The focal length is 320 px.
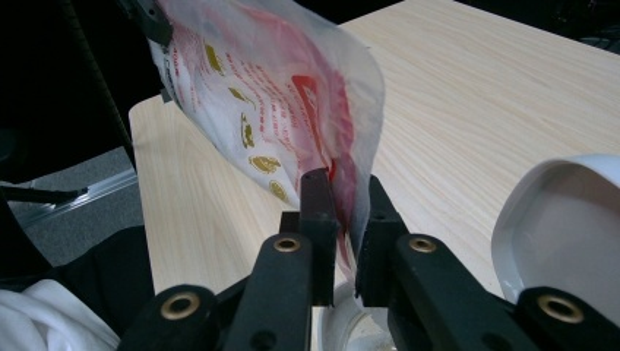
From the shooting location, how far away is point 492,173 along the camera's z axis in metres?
0.304

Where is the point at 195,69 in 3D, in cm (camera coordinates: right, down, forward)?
(-6.2, -5.8, 17.2)

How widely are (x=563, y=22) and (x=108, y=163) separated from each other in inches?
81.93

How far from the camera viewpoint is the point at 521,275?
0.408ft

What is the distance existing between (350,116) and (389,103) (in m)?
0.331

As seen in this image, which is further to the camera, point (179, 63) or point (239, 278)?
point (239, 278)

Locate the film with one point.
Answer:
[269,95]

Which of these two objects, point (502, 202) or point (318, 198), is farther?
point (502, 202)

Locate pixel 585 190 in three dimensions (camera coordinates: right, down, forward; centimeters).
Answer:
(8.0, 0.4, 9.1)

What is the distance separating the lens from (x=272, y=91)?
138 millimetres

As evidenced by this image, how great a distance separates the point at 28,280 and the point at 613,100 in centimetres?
68.1

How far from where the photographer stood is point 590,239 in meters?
0.091

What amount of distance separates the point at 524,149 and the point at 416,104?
0.128 metres

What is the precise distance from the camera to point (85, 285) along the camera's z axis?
0.367m

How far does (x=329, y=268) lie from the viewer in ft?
0.265

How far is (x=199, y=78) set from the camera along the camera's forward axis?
0.173m

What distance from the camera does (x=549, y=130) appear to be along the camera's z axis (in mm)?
329

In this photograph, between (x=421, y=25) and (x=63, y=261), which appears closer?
(x=421, y=25)
